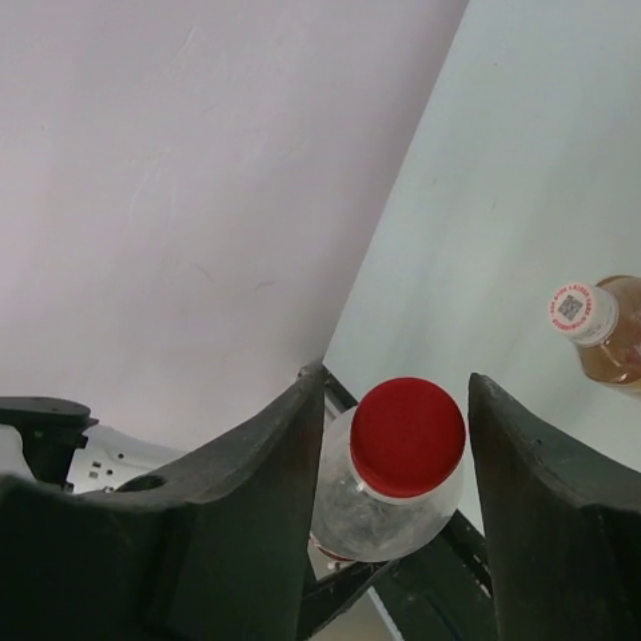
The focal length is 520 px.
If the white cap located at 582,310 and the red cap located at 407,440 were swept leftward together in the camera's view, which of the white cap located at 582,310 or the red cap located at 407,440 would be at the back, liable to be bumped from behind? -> the white cap
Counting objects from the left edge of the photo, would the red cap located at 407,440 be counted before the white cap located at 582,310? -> yes
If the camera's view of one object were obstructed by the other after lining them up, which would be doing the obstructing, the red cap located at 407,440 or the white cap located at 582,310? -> the red cap
